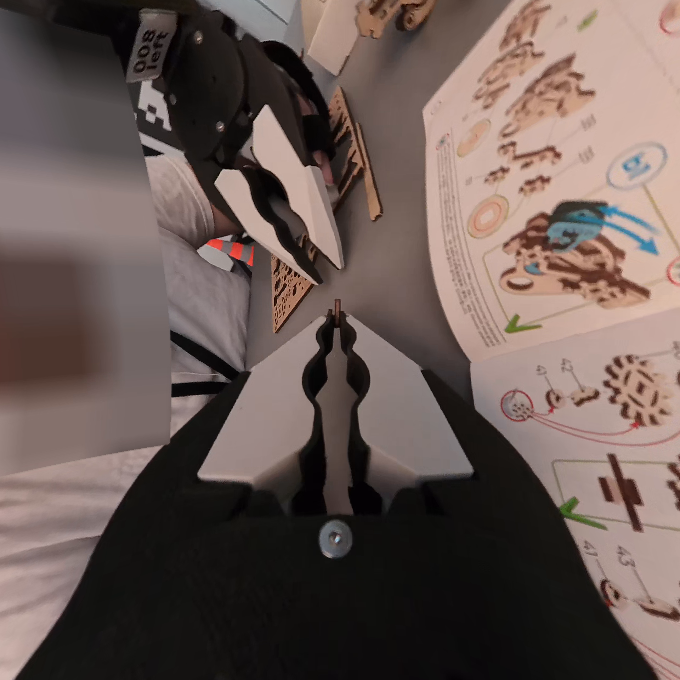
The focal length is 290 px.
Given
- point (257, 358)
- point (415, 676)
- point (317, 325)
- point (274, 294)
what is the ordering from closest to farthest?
point (415, 676) < point (317, 325) < point (274, 294) < point (257, 358)

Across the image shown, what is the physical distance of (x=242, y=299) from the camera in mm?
434

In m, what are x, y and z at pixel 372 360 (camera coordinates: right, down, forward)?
(0.011, 0.007, 0.100)

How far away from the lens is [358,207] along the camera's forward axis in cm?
20.8

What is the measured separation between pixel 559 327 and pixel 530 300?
0.45 inches

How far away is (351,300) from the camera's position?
19.6 centimetres

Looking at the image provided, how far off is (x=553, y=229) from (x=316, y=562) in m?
0.102

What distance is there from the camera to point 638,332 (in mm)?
73

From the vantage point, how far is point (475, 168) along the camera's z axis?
0.371 feet

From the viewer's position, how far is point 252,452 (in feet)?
0.227

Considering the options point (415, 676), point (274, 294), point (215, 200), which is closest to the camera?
point (415, 676)

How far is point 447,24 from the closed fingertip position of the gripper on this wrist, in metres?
0.173

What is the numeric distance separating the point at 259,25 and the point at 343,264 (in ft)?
9.582

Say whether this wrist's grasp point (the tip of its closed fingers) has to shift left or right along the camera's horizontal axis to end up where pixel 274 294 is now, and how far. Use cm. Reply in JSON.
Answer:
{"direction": "left", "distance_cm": 7.4}

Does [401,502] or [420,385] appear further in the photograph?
[420,385]

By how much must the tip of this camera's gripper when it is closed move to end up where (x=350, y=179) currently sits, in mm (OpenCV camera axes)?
(9, -106, 60)

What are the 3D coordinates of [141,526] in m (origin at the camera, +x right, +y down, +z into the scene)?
(-0.039, 0.036, 0.056)

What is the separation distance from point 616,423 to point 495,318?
0.138 feet

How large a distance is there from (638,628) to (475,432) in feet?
0.179

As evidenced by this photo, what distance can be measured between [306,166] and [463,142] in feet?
0.292

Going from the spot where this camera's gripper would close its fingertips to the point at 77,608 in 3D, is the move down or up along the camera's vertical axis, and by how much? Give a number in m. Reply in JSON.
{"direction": "down", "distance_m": 0.056}

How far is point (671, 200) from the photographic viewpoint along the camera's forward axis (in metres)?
0.065

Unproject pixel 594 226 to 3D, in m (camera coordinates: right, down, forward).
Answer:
(0.068, -0.030, 0.076)

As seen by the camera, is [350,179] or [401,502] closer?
[401,502]

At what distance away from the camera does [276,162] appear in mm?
178

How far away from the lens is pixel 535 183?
9.0 cm

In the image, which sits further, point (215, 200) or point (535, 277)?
point (215, 200)
